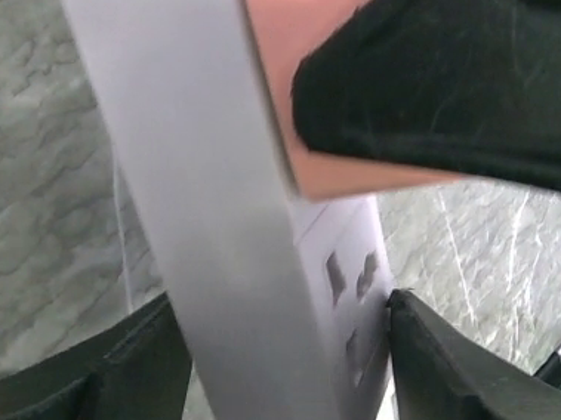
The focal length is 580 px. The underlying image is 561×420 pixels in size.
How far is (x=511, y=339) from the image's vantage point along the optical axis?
0.329 metres

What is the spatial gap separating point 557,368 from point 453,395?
33.3 centimetres

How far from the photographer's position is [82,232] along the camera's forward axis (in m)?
0.169

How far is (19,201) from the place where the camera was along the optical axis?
0.518 ft

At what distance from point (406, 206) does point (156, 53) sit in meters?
0.178

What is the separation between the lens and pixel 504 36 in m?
0.071

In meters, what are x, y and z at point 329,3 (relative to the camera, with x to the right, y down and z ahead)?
(0.007, -0.029, 0.083)

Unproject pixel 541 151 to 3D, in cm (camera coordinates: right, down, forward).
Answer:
(3.3, -0.7, 7.2)

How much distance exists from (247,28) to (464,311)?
0.243 m

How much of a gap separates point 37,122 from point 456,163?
0.120 m

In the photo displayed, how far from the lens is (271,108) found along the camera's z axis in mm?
92

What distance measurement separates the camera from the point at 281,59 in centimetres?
8.8

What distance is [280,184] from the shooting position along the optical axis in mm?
95

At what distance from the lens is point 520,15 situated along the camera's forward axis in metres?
0.069

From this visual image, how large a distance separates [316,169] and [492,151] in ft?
0.093

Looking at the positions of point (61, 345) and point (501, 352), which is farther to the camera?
point (501, 352)

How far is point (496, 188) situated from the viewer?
0.292 metres

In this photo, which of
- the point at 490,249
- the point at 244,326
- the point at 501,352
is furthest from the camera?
the point at 501,352

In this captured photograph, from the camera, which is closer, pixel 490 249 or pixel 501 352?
pixel 490 249

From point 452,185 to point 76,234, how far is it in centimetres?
17.3

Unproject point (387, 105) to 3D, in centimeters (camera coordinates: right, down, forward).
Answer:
(1.5, -1.4, 8.0)

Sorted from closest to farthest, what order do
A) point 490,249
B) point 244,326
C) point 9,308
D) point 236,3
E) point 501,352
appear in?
1. point 236,3
2. point 244,326
3. point 9,308
4. point 490,249
5. point 501,352

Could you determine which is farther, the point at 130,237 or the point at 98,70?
the point at 130,237
